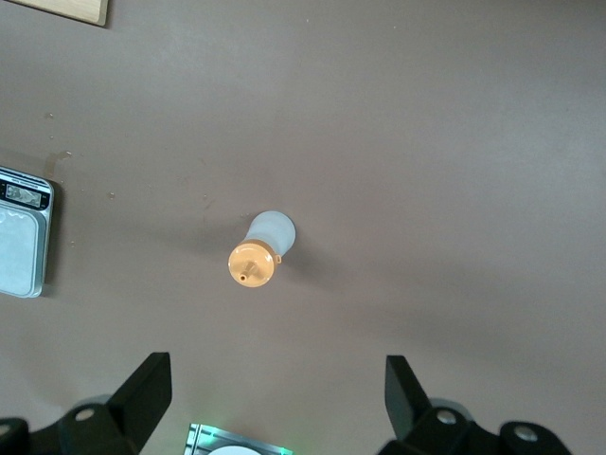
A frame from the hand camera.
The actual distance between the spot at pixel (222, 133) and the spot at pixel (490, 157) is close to 38.7 cm.
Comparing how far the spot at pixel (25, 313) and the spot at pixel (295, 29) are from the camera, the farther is the spot at pixel (25, 313).
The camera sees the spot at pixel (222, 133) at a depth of 54.0 cm.
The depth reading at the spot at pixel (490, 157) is 51.9 cm.
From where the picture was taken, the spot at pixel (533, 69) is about 49.0 cm away.
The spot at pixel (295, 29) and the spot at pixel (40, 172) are 45.4 cm apart.
